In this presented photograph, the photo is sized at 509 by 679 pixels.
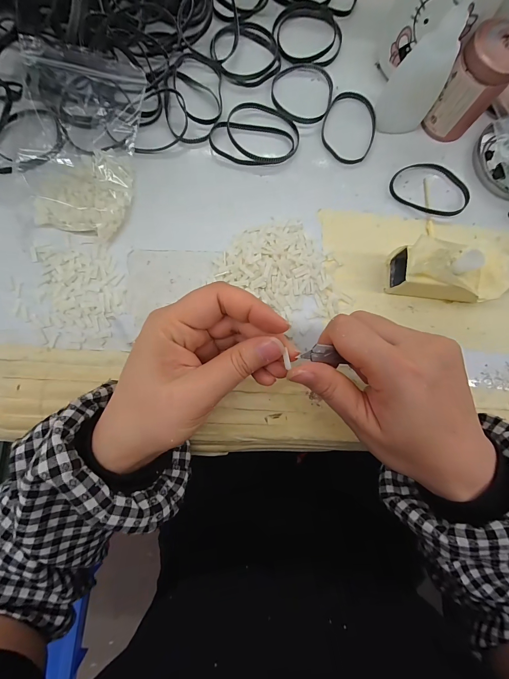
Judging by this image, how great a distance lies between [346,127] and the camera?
0.27 metres

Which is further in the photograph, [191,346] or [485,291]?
[485,291]

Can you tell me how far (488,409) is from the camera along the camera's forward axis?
0.795 ft

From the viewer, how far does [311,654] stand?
33.8 centimetres

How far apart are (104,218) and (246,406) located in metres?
0.19

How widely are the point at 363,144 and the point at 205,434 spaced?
28.7cm

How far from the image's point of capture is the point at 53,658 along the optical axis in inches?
14.74

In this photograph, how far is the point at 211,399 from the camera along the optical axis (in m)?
0.16

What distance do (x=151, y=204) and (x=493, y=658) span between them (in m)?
0.44

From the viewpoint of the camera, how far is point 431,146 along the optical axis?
0.27 metres

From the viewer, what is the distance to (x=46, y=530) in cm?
17.3

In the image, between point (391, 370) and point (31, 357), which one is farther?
point (31, 357)

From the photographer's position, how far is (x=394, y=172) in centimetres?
26.5

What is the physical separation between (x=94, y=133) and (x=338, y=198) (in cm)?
21.1

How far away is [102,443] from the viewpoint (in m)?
0.17

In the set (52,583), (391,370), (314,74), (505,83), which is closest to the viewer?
(391,370)

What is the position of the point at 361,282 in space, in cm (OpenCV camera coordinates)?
(9.1, -4.8, 25.0)

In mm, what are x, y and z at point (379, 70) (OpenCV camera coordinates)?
(118, -254, 277)

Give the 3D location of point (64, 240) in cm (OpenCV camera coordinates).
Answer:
(-15.6, -8.1, 24.0)

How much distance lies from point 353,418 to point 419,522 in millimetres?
81

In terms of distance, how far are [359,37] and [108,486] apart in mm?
420

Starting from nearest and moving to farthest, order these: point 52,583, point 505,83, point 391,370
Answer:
1. point 391,370
2. point 52,583
3. point 505,83

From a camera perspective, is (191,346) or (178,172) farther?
(178,172)
